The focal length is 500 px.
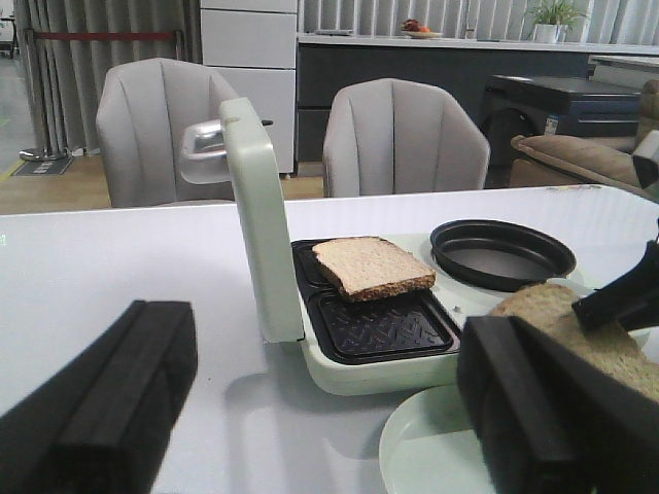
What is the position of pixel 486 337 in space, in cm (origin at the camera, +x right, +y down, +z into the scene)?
(3.0, 2.2, 9.8)

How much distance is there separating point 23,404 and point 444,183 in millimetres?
1446

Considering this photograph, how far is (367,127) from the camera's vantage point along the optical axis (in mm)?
1427

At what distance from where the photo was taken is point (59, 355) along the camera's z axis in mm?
506

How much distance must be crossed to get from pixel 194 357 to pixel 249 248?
256mm

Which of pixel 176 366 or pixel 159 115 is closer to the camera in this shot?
pixel 176 366

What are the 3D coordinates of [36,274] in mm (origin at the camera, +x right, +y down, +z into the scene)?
(-376, 64, 652)

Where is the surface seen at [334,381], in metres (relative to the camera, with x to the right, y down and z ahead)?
(0.003, 0.130, 0.420)

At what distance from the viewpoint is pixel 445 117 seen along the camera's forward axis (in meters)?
1.441

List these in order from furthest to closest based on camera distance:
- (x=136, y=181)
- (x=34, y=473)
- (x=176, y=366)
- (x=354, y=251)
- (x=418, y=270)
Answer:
1. (x=136, y=181)
2. (x=354, y=251)
3. (x=418, y=270)
4. (x=176, y=366)
5. (x=34, y=473)

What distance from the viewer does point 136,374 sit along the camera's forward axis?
0.076m

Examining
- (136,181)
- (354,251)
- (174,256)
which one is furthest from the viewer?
(136,181)

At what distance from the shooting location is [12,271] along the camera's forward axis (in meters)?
0.655

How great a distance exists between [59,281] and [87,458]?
65.4cm

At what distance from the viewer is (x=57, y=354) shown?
507 mm

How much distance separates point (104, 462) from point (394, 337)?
0.412 meters

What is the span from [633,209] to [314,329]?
80.7 centimetres

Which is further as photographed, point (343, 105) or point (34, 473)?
point (343, 105)

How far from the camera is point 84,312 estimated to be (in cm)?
57.7

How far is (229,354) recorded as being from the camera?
515 mm

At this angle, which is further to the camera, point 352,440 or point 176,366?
point 352,440

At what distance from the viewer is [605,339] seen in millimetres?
369
